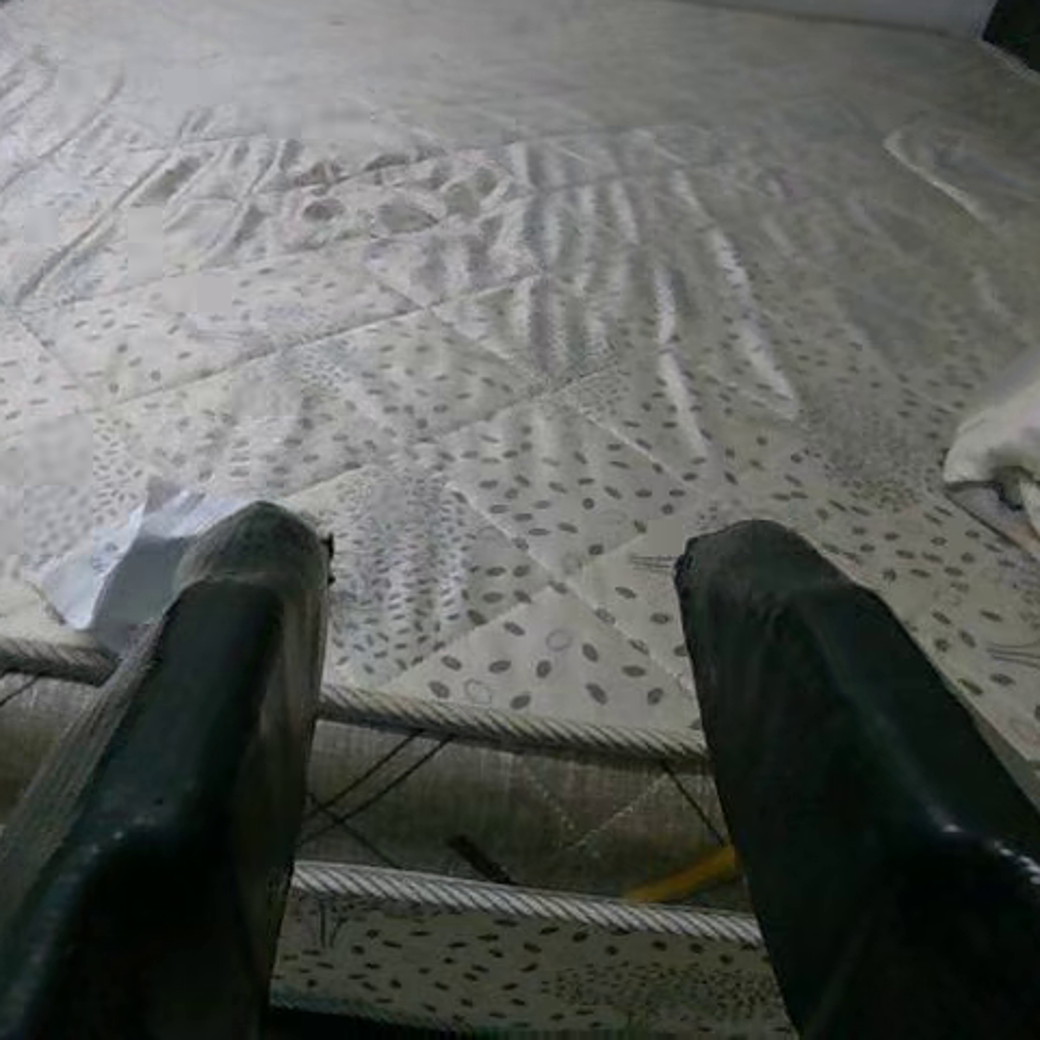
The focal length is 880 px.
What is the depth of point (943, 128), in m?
0.934
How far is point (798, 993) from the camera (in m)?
0.075
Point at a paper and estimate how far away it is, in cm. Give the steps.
Location: (133, 562)
Opposite edges: (72, 627), (183, 488)
Span in the image = sqrt((183 - 72)^2 + (627 - 488)^2) = 178 px
True span ≈ 5.8 cm
Distance from the camera = focal length * true span / span in the image = 880 * 5.8 / 178 = 28.7 cm
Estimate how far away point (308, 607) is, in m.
0.088
